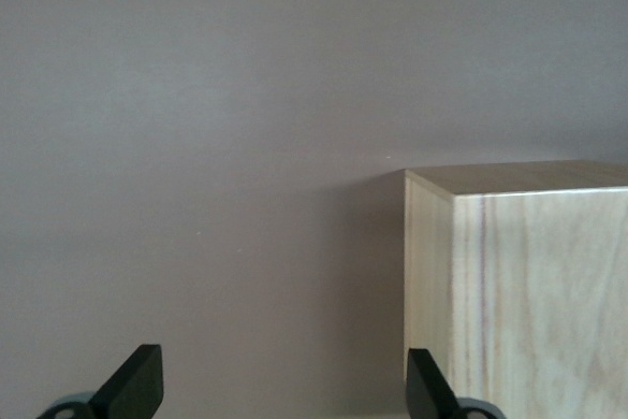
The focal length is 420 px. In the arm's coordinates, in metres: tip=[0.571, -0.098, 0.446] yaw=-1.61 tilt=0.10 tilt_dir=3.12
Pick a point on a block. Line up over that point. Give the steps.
Block: pixel (528, 254)
Going straight down, the gripper lands at: (303, 199)
Gap right in the picture ≈ 0.225 m
Gap up in the picture ≈ -0.028 m
Picture right, in the arm's axes = (cos(yaw), sin(yaw)) = (cos(-1.61), sin(-1.61)) = (-0.039, -0.999)
Picture up, in the arm's axes = (-sin(yaw), cos(yaw)) = (0.999, -0.039)
Move = gap right × picture right + gap up × picture up = 0.225 × (-0.039, -0.999) + (-0.028) × (0.999, -0.039) = (-0.037, -0.224) m
Target = tip + move = (0.571, -0.098) + (-0.037, -0.224) = (0.534, -0.322) m
Distance to move = √((-0.037)² + (-0.224)²) = 0.227 m
Already lined up (within 0.02 m)? 0.227 ≥ 0.02, so no
